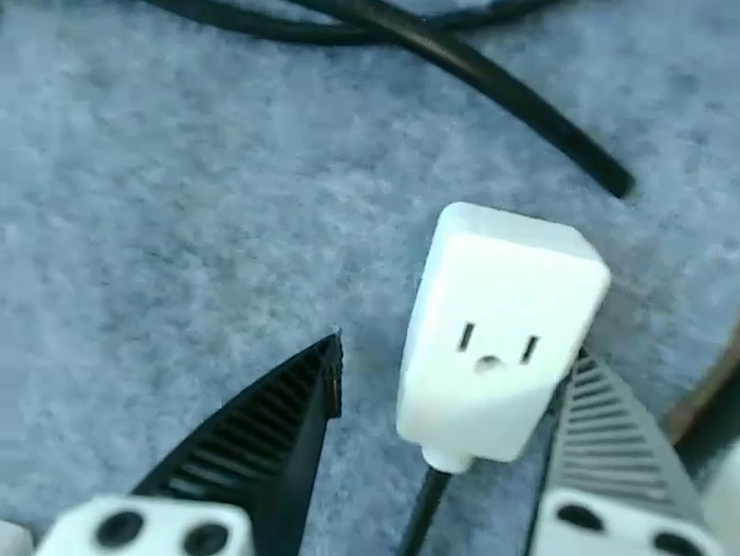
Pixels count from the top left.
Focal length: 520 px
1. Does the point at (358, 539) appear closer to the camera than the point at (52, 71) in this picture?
no
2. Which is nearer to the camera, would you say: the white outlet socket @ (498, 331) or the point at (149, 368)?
the white outlet socket @ (498, 331)
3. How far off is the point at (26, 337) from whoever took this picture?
136 mm
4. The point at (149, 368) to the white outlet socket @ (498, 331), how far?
90 mm
